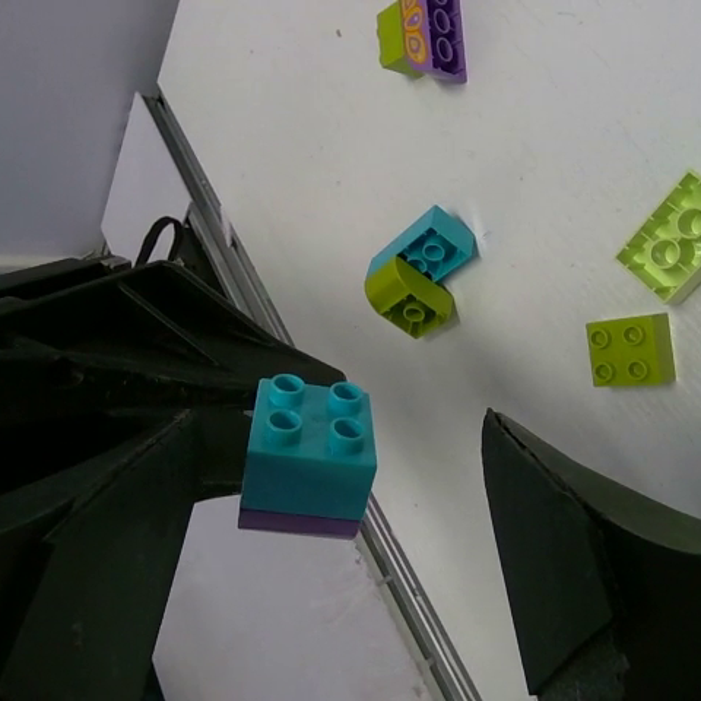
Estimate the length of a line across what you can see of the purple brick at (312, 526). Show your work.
Real size ~ 3.1 cm
Opposite edges: (238, 518), (357, 531)
Apparent size = sqrt((357 - 238)**2 + (531 - 518)**2) = 120 px
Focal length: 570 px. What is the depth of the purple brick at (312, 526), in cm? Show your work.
Depth = focal length * real size / apparent size = 570 * 3.1 / 120 = 14.7 cm
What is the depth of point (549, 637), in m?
0.096
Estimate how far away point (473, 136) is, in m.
0.334
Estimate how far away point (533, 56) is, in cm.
30.0
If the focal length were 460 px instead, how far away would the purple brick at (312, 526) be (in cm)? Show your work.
Depth = focal length * real size / apparent size = 460 * 3.1 / 120 = 11.9 cm
